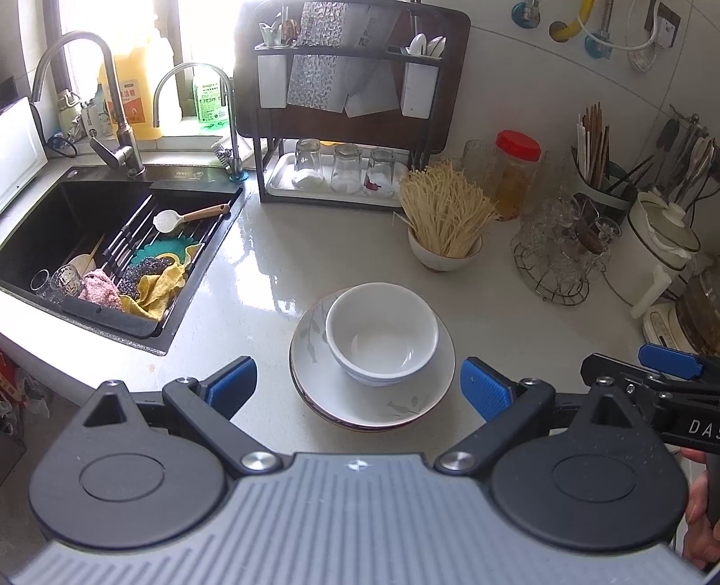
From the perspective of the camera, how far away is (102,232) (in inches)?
29.65

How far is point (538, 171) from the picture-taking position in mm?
581

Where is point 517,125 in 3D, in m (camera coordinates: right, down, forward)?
(0.320, -0.320, 0.577)

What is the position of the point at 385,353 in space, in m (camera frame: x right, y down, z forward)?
(0.030, 0.082, 0.384)

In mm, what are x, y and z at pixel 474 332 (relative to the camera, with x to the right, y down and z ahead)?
(165, 72, 463)

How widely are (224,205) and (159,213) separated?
0.196 m

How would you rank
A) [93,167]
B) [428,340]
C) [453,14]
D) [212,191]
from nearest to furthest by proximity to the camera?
1. [428,340]
2. [453,14]
3. [212,191]
4. [93,167]

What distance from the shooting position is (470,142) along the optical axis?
0.537 m

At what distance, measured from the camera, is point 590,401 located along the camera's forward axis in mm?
77

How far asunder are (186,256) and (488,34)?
0.674 m

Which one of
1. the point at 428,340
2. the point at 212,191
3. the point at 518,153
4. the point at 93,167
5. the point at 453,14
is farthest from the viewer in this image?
the point at 93,167

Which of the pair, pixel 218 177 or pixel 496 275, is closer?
pixel 496 275

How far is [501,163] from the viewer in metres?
0.572

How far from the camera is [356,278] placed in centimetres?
50.9

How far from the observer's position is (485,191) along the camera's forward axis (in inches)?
20.96

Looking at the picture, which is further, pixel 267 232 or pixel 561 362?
pixel 267 232

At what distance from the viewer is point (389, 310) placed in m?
0.391

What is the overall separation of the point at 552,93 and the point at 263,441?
758mm

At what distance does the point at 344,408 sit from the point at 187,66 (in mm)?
584

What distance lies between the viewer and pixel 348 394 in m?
0.361

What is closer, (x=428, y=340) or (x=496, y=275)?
(x=428, y=340)

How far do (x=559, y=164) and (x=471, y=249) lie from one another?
31.1 centimetres

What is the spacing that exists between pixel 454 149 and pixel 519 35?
286mm
